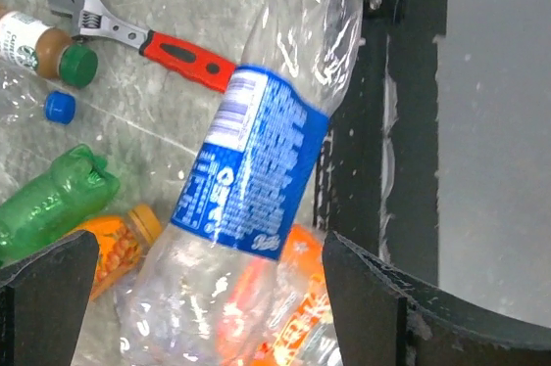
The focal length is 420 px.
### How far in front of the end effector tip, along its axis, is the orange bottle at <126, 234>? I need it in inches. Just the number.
4.8

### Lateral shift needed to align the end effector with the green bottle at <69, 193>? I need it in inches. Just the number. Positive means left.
5.2

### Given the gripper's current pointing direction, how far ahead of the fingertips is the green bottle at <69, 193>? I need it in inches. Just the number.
5.8

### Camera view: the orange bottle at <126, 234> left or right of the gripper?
left

